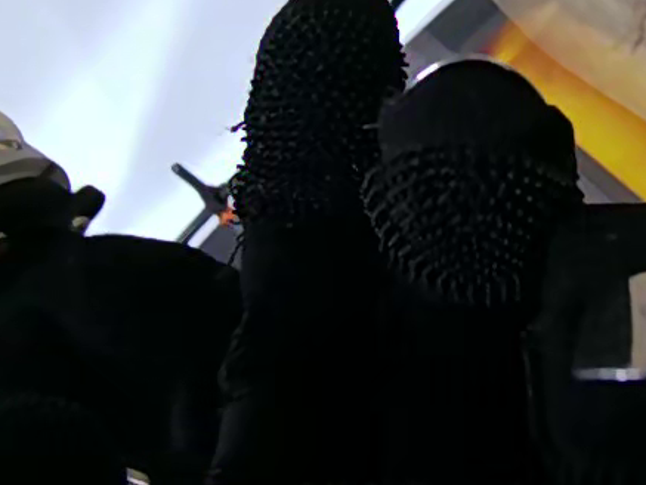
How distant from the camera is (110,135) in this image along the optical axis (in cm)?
119.2

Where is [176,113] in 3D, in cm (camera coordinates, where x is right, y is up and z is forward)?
(-19.4, 18.2, 117.1)

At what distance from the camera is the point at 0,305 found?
235 mm

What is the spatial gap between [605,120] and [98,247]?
62.2cm

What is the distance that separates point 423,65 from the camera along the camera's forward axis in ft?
3.272

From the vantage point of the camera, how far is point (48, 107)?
1.192 meters

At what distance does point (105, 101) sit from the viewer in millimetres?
1179

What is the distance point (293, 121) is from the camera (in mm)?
89

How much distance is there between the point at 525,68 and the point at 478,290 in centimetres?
85.0

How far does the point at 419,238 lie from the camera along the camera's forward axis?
0.239 ft

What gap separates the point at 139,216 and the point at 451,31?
0.523 m

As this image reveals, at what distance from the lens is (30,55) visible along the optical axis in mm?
1174

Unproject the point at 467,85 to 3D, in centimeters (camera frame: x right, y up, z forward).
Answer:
(1.3, 1.4, 7.2)

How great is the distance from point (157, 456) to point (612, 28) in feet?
1.364

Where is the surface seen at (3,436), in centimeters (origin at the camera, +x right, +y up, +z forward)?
(-2.5, -1.5, 7.3)

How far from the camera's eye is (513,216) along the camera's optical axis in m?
0.069

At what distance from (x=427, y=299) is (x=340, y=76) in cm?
2.8
